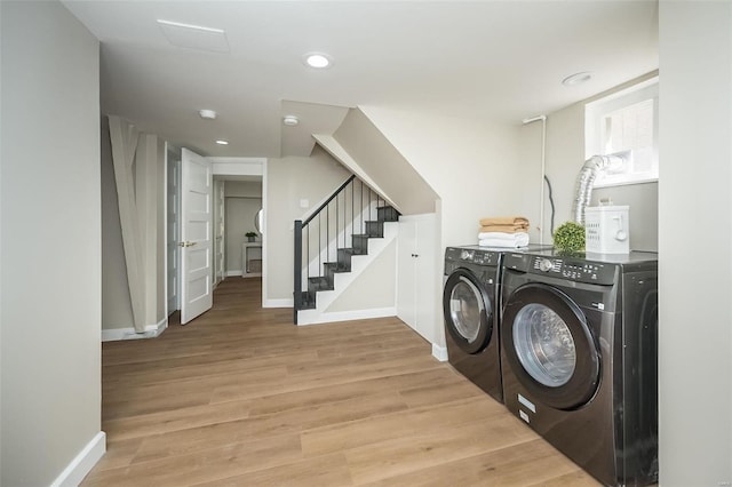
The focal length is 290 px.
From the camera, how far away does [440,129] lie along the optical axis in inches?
94.0

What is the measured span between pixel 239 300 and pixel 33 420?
340cm

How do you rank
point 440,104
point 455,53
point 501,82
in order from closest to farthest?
point 455,53, point 501,82, point 440,104

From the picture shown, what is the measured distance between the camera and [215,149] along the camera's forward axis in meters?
3.42

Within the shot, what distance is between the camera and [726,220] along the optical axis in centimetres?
90

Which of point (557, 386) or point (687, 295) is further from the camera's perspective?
point (557, 386)

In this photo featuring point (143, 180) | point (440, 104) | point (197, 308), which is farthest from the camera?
point (197, 308)

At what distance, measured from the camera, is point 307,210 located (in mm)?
4094

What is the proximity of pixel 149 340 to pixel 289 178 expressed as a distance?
2.44 meters

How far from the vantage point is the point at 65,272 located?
3.82 feet

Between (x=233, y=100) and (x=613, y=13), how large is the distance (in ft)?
7.13

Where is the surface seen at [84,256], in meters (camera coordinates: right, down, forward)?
(-1.25, 0.06, 1.27)

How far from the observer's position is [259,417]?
1643 mm

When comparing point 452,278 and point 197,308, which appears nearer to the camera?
point 452,278

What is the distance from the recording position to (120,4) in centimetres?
116

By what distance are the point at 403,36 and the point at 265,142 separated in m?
2.22

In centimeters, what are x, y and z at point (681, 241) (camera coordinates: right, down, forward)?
(112, -1, 101)

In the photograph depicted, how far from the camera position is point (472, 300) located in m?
2.01

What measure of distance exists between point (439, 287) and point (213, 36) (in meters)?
2.20

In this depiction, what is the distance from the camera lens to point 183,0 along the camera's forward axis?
3.74 ft

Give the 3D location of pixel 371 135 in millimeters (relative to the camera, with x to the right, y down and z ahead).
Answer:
(44, -914, 2424)

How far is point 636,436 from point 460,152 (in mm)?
2030

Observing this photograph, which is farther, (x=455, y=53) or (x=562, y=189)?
(x=562, y=189)
